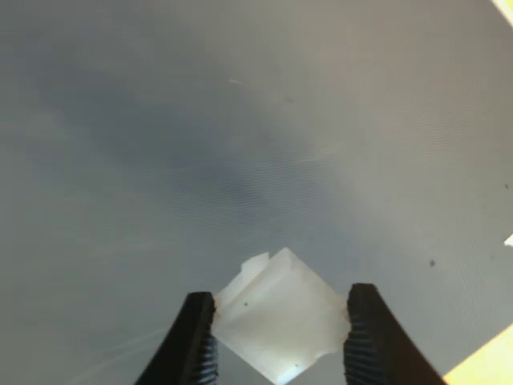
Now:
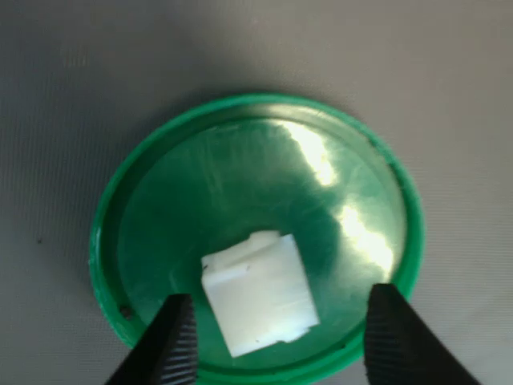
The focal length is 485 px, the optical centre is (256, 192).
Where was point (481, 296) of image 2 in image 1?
out of view
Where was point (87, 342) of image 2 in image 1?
out of view
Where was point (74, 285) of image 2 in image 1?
out of view
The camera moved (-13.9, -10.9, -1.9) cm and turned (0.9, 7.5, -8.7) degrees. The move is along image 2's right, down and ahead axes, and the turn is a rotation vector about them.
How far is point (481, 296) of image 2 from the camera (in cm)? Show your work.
Match in image 1: out of view, so can't triangulate
Depth ~ 14.9 cm
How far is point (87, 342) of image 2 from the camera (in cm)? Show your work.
Match in image 1: out of view, so can't triangulate
Depth ~ 14.1 cm
